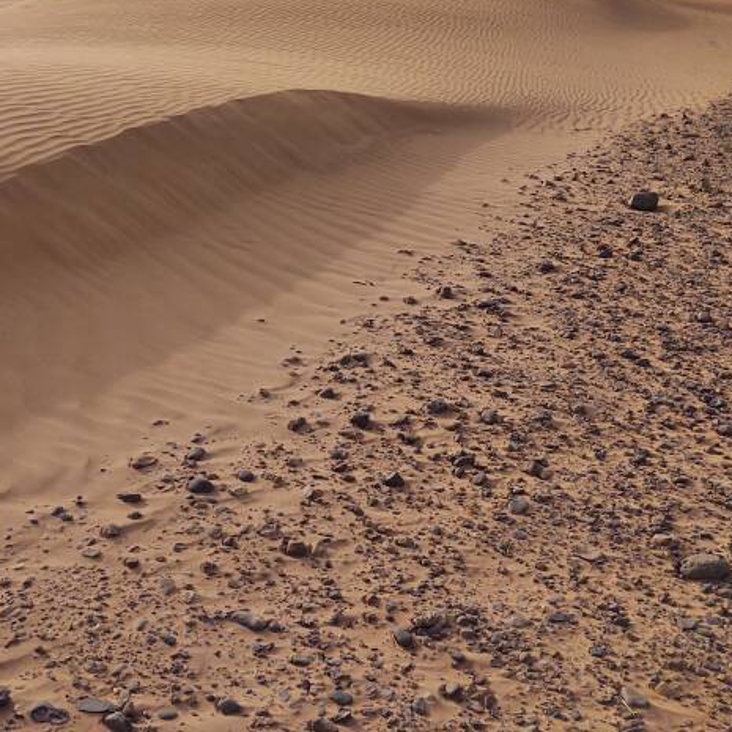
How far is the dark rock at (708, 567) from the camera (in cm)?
377.3
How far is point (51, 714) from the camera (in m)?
3.12
